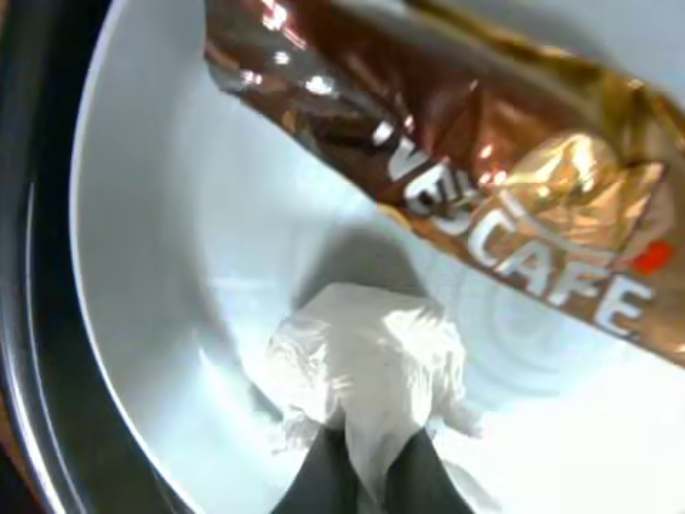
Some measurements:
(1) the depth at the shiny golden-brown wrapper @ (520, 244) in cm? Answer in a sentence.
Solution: The estimated depth of the shiny golden-brown wrapper @ (520, 244) from the camera is 9.0 cm.
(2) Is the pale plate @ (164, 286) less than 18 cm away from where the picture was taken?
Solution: Yes
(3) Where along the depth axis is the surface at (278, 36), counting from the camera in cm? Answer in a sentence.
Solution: From where the picture was taken, the surface at (278, 36) is about 8.4 cm away.
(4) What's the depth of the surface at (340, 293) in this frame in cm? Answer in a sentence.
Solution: From the viewpoint of this photo, the surface at (340, 293) is 10.8 cm away.
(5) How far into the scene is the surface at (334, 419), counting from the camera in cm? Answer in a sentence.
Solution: As far as I can tell, the surface at (334, 419) is 8.2 cm from the camera.
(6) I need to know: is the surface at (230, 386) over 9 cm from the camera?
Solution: Yes
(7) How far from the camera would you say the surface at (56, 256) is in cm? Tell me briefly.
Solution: The depth of the surface at (56, 256) is 11.5 cm.
